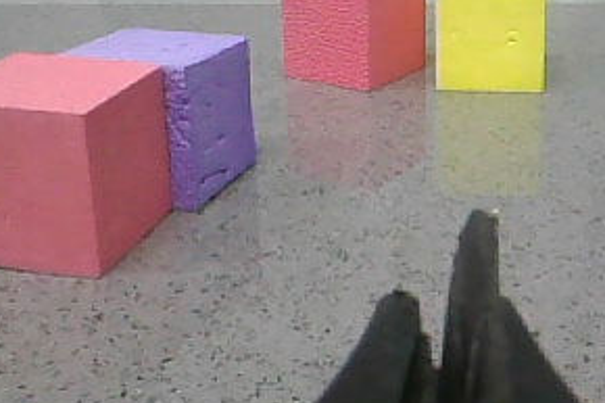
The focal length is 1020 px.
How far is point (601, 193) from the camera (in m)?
0.434
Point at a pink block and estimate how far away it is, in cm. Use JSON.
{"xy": [49, 145], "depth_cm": 34.3}
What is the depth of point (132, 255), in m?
0.376
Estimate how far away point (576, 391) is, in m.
0.296
